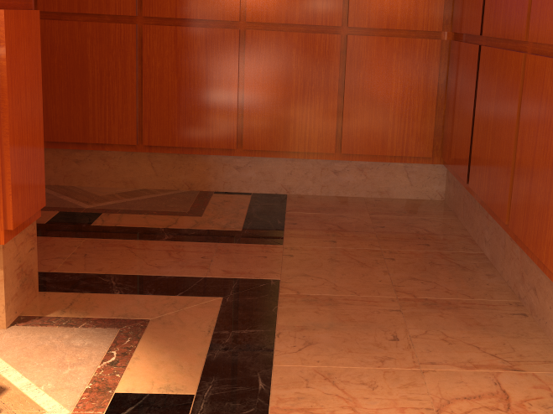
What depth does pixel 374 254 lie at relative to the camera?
370 centimetres

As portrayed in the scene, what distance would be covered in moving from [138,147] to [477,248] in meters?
2.23

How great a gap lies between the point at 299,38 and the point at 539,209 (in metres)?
2.25

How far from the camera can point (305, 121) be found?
469 cm

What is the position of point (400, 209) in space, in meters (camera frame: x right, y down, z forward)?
(0.77, 0.02, 4.56)

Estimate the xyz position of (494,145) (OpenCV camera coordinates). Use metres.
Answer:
(1.03, -0.29, 3.44)

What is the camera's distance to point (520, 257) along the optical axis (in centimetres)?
316

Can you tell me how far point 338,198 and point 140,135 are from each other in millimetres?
1323

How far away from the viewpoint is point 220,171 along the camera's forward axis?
15.9 ft

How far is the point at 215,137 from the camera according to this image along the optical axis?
15.6 ft

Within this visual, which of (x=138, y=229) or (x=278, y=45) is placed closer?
(x=138, y=229)

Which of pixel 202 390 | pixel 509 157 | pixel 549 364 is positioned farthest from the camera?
pixel 509 157

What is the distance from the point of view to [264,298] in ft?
10.2

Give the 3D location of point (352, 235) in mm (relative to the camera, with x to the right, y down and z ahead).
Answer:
(412, 156, 3999)

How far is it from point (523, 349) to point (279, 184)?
2.44 meters

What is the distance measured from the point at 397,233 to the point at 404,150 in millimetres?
842

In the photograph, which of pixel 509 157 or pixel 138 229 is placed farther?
pixel 138 229

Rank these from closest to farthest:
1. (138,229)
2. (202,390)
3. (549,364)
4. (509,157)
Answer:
(202,390), (549,364), (509,157), (138,229)

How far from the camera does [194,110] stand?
185 inches

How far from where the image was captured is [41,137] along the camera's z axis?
9.54 ft

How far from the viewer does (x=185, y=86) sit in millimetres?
4668

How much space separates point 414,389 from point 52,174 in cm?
323

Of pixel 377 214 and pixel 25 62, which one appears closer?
pixel 25 62
